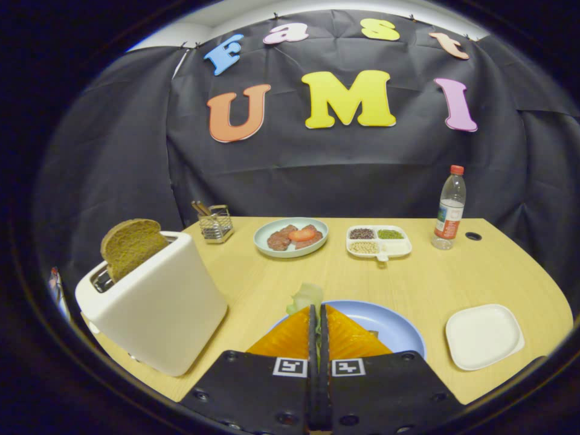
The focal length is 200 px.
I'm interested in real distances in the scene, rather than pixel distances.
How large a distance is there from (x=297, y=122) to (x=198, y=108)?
53.0cm

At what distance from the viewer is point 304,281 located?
36.1 centimetres

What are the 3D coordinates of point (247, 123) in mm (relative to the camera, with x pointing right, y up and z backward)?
(-203, 459, -735)

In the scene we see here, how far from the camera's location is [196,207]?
47.2 centimetres

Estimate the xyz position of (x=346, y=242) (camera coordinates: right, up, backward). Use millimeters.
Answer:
(140, -72, -469)

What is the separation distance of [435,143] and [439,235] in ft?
1.563

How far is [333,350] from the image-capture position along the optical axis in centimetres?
7.3

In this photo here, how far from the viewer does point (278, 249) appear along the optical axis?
47.9cm

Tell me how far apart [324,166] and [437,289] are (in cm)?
61.6

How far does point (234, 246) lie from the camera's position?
0.541m

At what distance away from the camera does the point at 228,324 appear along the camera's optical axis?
10.31 inches

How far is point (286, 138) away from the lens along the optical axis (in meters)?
0.724

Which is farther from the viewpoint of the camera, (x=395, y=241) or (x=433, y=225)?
(x=433, y=225)

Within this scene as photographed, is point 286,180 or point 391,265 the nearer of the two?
point 391,265

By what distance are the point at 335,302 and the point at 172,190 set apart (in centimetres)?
94.4

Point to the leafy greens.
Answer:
(307, 296)

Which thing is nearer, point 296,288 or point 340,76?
point 296,288

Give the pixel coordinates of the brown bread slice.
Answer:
(130,245)

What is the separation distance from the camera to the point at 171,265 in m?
0.189

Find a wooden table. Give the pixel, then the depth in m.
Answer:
[417,284], 0.290 m
